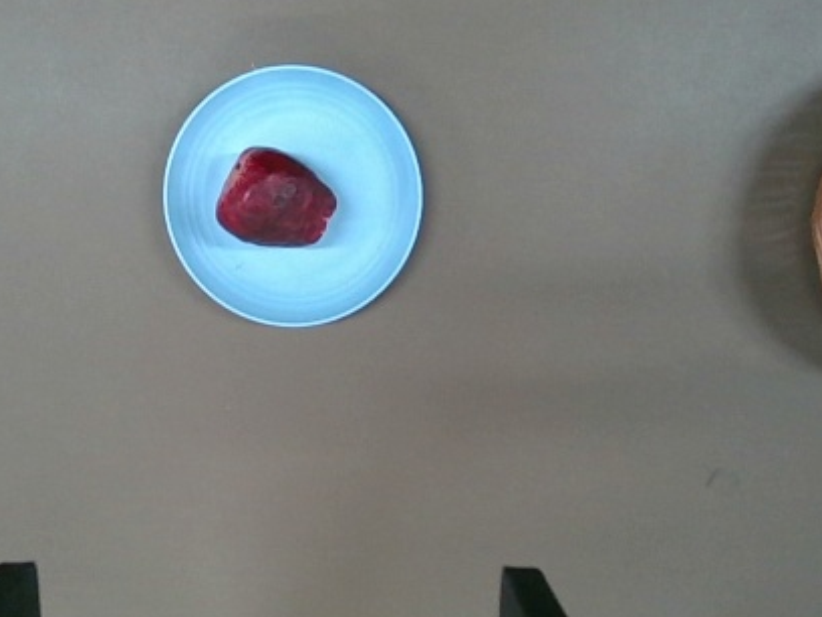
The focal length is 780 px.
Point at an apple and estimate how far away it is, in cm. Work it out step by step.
Location: (275, 198)
Endpoints: (229, 180), (326, 228)
Apparent span = √((326 − 229)² + (228 − 180)²) = 108 px
Real span ≈ 8.0 cm
Depth = focal length × real span / apparent span = 780 × 8.0 / 108 = 57.8 cm
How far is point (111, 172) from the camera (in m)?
0.625
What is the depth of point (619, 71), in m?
0.597
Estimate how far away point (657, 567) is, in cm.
67.3
